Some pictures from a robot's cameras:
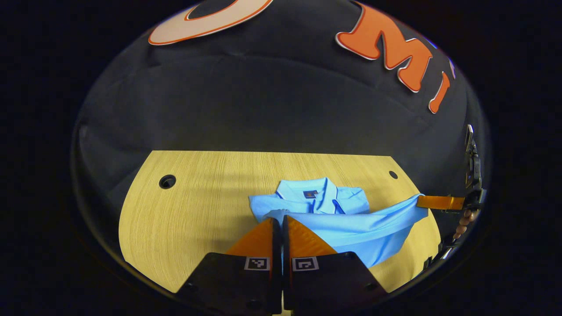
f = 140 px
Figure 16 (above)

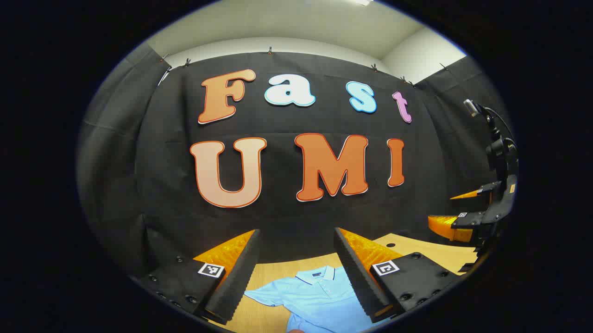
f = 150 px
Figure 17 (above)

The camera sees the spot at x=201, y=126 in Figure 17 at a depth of 58.4 centimeters.
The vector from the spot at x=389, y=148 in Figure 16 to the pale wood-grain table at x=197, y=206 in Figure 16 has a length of 76.6 centimeters.
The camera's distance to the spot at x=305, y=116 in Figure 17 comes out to 64.9 centimeters.
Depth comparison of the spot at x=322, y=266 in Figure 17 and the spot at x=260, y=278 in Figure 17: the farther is the spot at x=322, y=266 in Figure 17.
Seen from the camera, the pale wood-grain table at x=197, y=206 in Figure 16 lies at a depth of 27.1 centimeters.
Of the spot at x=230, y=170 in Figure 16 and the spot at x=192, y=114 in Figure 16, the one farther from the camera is the spot at x=230, y=170 in Figure 16.
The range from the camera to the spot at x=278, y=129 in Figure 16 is 38.9 centimeters.
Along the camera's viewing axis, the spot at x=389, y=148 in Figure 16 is 51.3 centimeters out.
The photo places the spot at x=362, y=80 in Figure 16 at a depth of 25.7 centimeters.
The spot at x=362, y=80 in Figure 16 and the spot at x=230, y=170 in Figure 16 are 45.5 centimeters apart.
